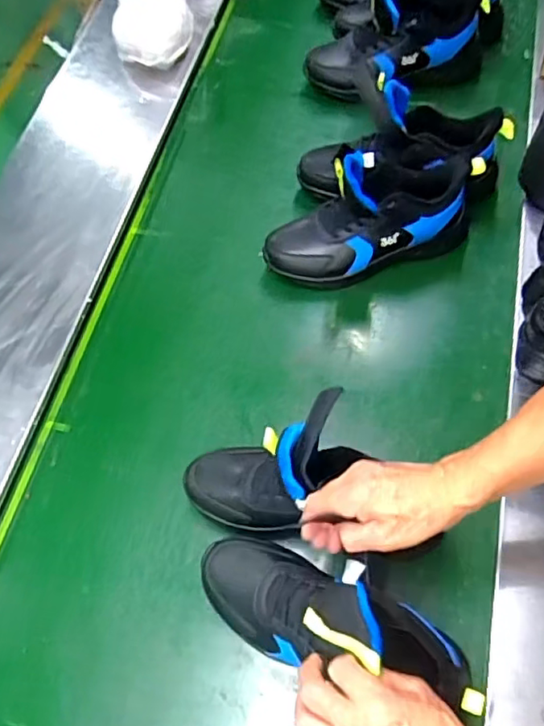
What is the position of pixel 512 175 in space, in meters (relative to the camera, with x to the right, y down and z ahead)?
(0.359, -0.273, 0.879)

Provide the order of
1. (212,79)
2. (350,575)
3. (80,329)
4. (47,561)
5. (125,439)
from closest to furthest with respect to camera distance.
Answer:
(350,575) < (47,561) < (125,439) < (80,329) < (212,79)

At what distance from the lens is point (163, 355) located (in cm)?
81.4

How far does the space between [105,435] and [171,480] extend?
0.112 metres

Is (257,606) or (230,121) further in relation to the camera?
(230,121)

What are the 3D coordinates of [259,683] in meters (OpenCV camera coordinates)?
(-0.013, 0.339, 0.576)

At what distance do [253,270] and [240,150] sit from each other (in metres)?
0.264

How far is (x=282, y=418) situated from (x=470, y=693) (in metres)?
0.393

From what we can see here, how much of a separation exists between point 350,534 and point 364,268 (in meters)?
0.436

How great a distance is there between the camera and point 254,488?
60.4 centimetres

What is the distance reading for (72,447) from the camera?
2.470 ft

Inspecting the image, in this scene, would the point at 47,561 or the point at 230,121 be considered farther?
the point at 230,121

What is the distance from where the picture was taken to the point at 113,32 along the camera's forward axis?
3.807ft

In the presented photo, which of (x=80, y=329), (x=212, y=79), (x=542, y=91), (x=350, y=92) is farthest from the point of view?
(x=212, y=79)

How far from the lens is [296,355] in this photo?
80.3 cm

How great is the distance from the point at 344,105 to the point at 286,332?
17.67 inches

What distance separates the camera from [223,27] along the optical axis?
1265mm

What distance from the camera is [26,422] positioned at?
75.1 centimetres

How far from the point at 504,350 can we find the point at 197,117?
27.95 inches

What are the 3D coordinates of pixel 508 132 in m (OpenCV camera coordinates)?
(0.319, -0.304, 0.798)

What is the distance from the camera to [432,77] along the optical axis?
1012mm

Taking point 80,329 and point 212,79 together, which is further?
point 212,79

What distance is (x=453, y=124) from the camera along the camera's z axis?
83.5 centimetres
